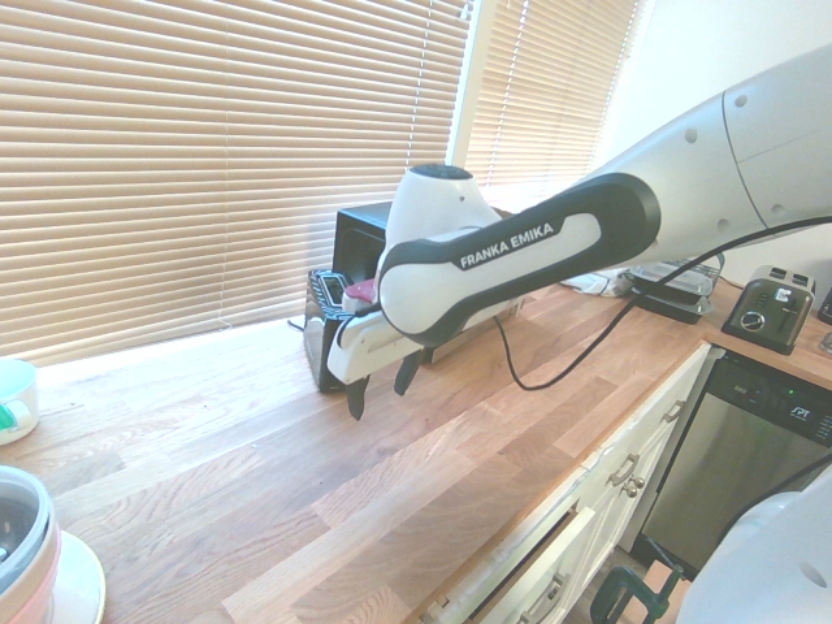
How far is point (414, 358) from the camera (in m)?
0.718
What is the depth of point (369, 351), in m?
0.609
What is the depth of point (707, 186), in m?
0.341
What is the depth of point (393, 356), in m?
0.656
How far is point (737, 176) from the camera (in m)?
0.331
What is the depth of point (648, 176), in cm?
35.3
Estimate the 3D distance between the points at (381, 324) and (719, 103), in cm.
38.4
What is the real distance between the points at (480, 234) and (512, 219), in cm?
3.0
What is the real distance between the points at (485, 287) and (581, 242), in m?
0.085
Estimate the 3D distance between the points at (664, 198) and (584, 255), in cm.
6.3
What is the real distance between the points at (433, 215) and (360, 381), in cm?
23.4
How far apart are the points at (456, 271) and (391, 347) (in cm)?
23.6
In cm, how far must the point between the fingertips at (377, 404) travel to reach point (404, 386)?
4.7
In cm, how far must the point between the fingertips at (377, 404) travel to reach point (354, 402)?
6.3
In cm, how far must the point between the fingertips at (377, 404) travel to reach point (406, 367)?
6.8
